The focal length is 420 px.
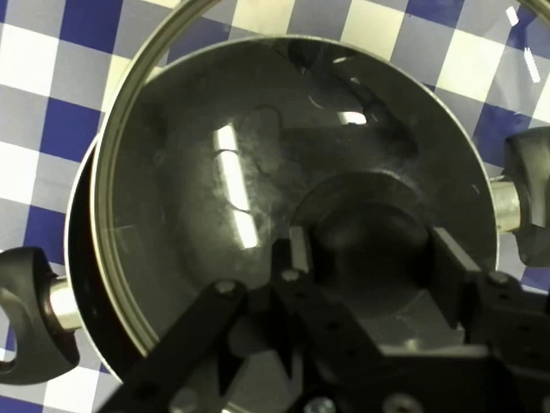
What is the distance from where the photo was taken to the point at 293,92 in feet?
0.638

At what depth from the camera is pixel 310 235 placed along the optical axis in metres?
0.161

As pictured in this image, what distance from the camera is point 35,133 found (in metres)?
0.331

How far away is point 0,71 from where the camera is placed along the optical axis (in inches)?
12.75

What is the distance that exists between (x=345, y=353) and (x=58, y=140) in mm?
315

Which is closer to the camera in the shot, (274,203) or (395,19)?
(274,203)

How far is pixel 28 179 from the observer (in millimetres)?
337

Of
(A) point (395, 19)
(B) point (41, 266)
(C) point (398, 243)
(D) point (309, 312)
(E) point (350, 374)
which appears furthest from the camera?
(A) point (395, 19)

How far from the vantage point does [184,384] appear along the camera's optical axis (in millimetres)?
86

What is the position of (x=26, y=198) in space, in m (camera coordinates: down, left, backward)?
(-0.007, 0.196, -0.340)

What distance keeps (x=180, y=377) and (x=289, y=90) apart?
0.141 metres

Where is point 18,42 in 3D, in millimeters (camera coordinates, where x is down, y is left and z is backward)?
(-122, 191, -320)

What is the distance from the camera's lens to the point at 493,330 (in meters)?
0.094

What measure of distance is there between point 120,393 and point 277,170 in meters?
0.130

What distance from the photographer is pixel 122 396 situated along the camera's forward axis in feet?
0.275

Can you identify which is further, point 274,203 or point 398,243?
point 274,203

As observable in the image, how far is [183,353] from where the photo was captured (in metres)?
0.094

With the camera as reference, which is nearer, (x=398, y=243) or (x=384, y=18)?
(x=398, y=243)

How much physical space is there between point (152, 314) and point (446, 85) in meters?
0.271

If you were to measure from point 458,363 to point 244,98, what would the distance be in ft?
0.471

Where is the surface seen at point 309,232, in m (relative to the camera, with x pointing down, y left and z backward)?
(0.010, -0.013, -0.162)

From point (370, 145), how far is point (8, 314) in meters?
0.216

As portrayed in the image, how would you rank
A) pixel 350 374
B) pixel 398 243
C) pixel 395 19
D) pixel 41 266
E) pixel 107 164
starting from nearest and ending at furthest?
pixel 350 374
pixel 398 243
pixel 107 164
pixel 41 266
pixel 395 19
